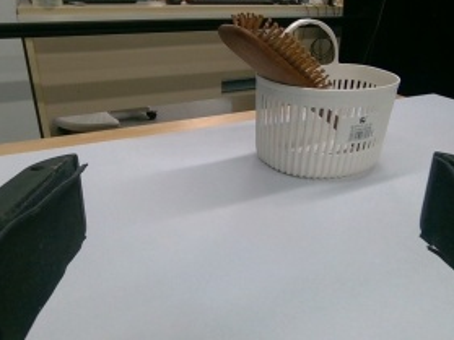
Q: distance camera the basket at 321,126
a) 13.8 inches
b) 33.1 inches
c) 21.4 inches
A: a
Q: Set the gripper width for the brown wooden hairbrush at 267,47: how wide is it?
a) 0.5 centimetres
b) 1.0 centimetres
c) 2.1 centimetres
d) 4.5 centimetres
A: d
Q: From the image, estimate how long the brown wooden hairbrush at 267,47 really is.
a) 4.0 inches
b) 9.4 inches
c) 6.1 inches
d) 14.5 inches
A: a
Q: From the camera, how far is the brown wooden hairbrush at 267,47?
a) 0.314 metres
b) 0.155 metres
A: a
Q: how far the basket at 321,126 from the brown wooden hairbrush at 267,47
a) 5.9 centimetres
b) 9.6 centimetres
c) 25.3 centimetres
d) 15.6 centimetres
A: b
